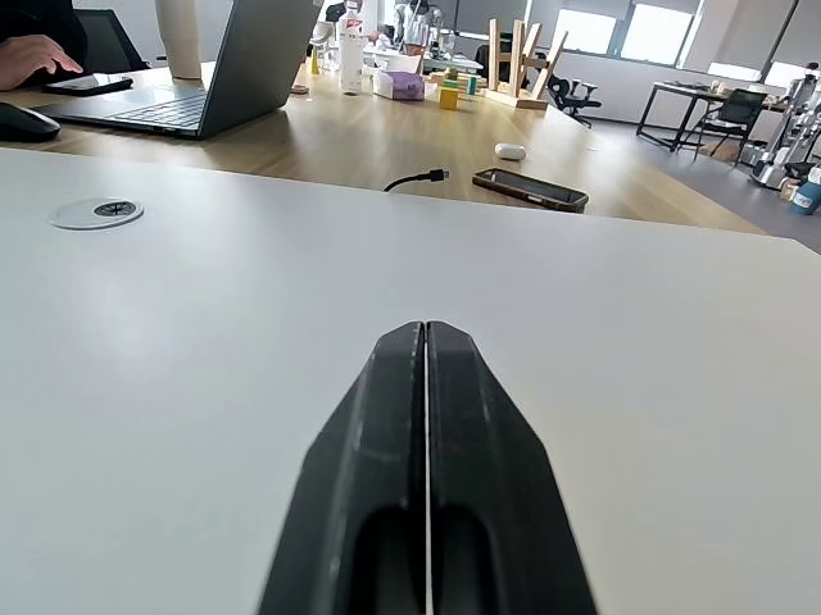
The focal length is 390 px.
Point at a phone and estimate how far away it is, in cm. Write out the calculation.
Location: (545, 195)
Edge pixels: (475, 175), (584, 205)
Size in pixels = √((584 - 475)² + (205 - 175)²) = 113 px
Real size ≈ 15.5 cm
Distance = focal length · real size / size in pixels = 390 · 15.5 / 113 = 53.5 cm
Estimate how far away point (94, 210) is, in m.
0.316
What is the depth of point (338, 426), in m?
0.066
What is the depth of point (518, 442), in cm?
6.4
